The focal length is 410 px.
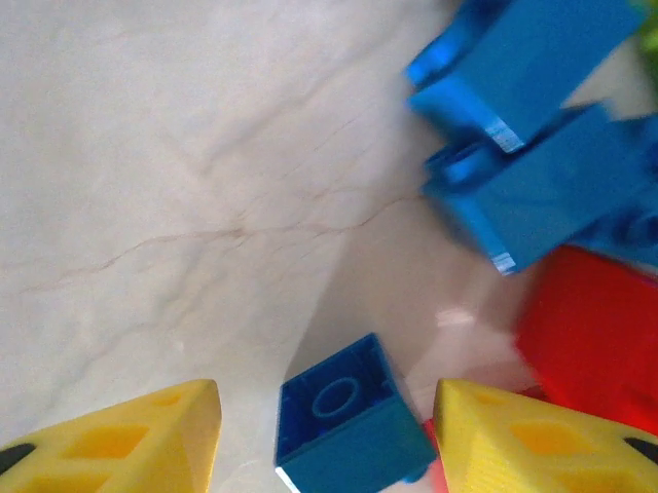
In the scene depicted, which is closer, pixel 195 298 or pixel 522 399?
pixel 522 399

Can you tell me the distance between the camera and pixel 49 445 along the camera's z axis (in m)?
0.063

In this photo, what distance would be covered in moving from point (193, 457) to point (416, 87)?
0.091 metres

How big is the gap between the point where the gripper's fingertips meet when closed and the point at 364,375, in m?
0.015

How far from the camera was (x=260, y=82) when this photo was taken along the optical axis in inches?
3.85

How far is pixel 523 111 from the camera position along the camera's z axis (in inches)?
2.82

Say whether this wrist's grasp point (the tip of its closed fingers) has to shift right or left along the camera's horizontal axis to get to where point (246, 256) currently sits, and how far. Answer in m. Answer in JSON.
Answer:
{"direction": "left", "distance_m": 0.021}

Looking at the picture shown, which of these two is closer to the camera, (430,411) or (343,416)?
(343,416)

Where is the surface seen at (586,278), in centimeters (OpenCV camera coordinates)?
(6.4, 0.7, 9.7)

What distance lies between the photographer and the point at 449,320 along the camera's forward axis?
11.4 cm

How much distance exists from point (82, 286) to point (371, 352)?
7.9 cm

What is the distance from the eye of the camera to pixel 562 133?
0.239ft

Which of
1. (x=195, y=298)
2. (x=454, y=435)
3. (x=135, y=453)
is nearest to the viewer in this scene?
(x=135, y=453)

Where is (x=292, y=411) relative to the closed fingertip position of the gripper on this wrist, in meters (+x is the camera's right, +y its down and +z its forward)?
(-0.009, 0.006, 0.009)

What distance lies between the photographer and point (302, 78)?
0.322 feet

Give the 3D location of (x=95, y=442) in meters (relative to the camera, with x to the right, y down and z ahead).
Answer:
(-0.040, 0.034, 0.069)

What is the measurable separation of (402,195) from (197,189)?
0.053 m

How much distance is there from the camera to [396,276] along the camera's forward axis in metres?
0.110

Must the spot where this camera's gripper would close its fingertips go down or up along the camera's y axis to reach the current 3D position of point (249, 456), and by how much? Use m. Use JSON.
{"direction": "down", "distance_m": 0.027}

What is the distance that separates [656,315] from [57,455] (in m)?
0.110

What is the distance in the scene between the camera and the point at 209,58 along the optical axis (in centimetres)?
9.6

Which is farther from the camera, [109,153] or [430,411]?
[430,411]

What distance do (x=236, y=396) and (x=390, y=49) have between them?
101 mm

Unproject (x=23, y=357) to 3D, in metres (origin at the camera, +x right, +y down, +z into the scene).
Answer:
(-0.082, 0.030, 0.110)

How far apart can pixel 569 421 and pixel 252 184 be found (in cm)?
8.3

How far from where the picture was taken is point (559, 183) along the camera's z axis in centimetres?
7.5

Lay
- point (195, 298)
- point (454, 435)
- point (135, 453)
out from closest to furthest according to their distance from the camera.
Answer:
point (135, 453) < point (454, 435) < point (195, 298)
